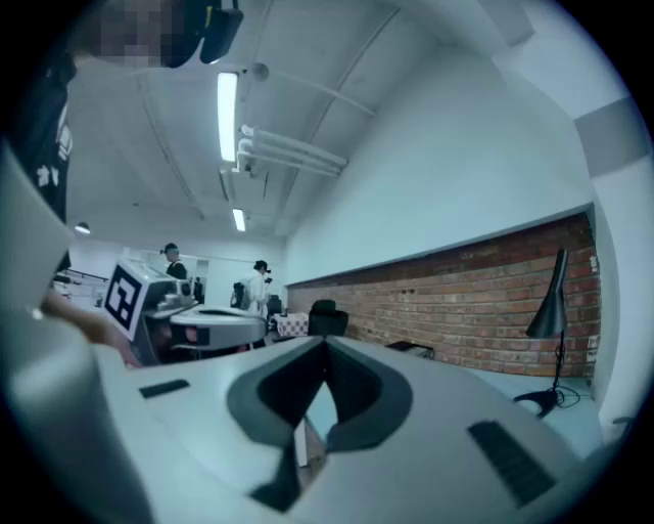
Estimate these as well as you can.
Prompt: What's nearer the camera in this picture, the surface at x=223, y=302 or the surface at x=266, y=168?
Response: The surface at x=266, y=168

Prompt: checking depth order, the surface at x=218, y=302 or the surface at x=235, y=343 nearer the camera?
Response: The surface at x=235, y=343

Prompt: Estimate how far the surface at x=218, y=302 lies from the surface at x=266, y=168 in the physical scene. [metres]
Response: 3.88 m

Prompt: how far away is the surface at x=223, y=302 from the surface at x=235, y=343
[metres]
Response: 4.94 m

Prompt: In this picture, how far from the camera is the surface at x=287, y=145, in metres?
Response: 1.60 m

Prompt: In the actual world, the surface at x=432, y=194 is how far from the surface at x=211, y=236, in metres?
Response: 5.37 m

